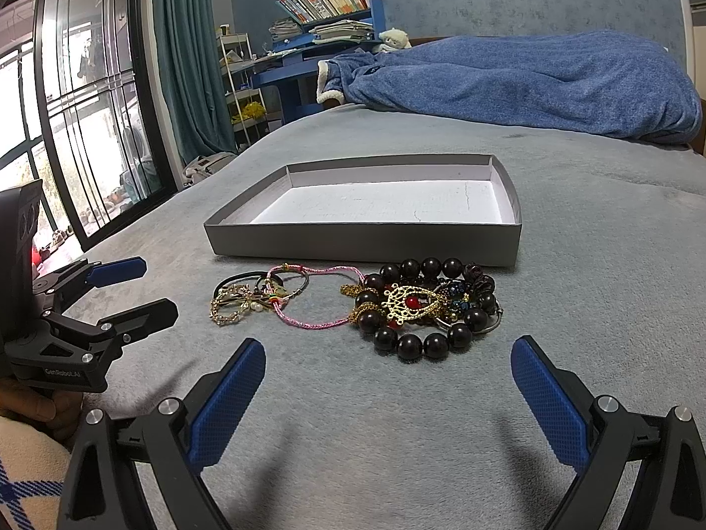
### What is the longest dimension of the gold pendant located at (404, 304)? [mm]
I make the gold pendant located at (404, 304) about 36 millimeters.

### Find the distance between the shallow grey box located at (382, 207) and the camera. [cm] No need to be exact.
Roughly 34 centimeters from the viewpoint.

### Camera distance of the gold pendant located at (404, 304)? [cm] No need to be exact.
Roughly 19 centimeters.

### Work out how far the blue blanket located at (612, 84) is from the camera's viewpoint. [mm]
The depth is 627 millimeters.

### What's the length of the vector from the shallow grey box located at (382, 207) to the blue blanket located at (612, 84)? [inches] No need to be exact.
The distance is about 35 inches.

